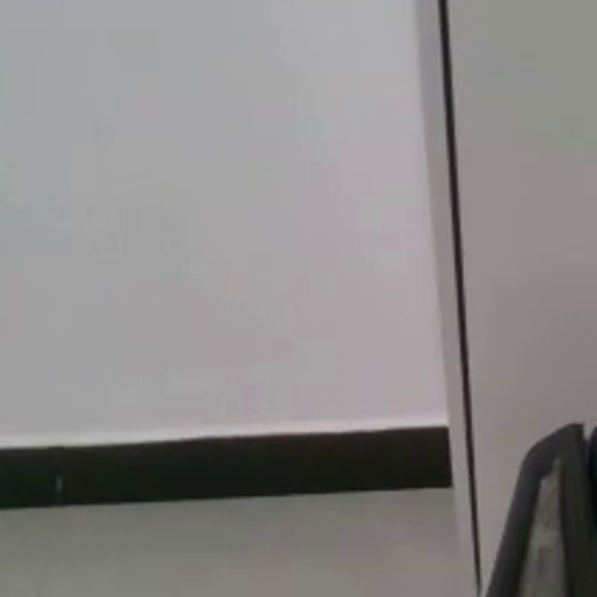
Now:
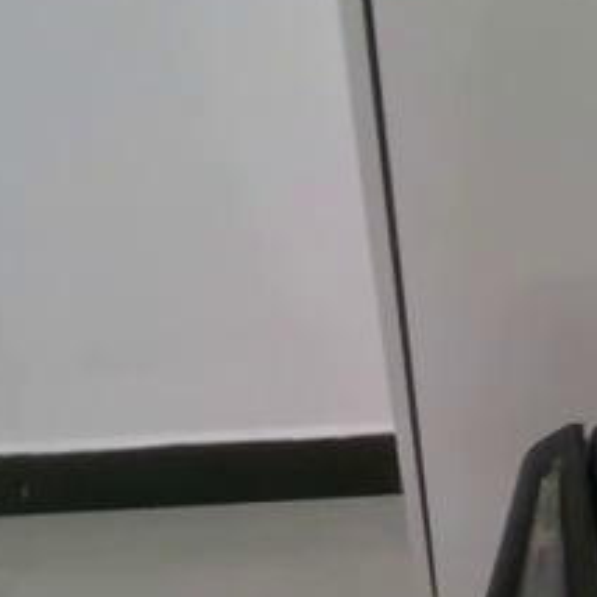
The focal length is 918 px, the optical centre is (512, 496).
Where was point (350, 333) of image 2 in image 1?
[386, 327]
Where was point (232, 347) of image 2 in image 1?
[269, 340]
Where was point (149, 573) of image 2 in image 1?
[184, 565]
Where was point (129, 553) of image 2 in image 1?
[164, 545]
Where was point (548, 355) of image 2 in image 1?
out of view
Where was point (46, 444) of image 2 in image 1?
[81, 437]
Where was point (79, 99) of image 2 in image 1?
[125, 92]
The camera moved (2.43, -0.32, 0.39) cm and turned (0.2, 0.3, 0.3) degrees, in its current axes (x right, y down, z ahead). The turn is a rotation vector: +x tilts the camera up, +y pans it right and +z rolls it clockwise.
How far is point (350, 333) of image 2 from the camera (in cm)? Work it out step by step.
Match in image 1: (386, 327)
Lens distortion: small
With the camera's turn undone = (386, 327) rotated by (-0.2, -0.3, -0.3) degrees = (380, 331)
Parallax in x = 380 - 350 = 30 px
Pixels from centre = 380 - 512 = -132 px
Depth = (focal length * move right - pixels from centre * move ahead) / parallax = (918 * 2.43 - (-132) * 0.39) / 30 = (2230.74 - (-51.48)) / 30 = 2282.22 / 30 = 76.1 cm
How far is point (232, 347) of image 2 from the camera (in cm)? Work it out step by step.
Match in image 1: (269, 340)
Lens distortion: small
With the camera's turn undone = (269, 340) rotated by (-0.2, -0.3, -0.3) degrees = (263, 344)
Parallax in x = 263 - 232 = 31 px
Pixels from centre = 263 - 512 = -249 px
Depth = (focal length * move right - pixels from centre * move ahead) / parallax = (918 * 2.43 - (-249) * 0.39) / 31 = (2230.74 - (-97.11)) / 31 = 2327.85 / 31 = 75.1 cm
